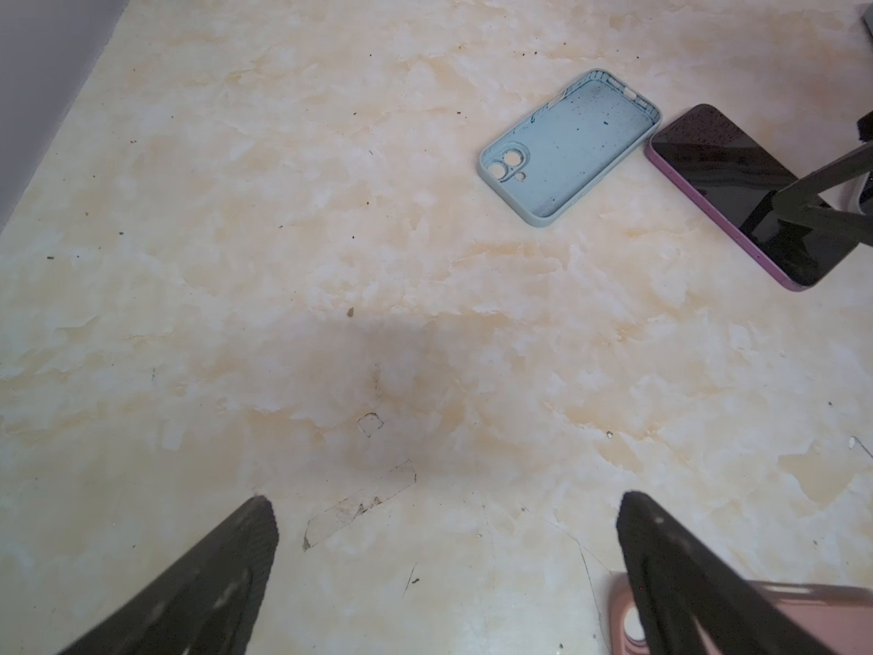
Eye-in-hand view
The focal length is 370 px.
Which side of centre would the purple phone appear on in a copy of this photo wrongly mirrored left-to-right twice, right or left?
=> right
If the gripper sweeps from the far right of the camera view to the far left, does it pass the purple phone after or before passing its current position?
=> before
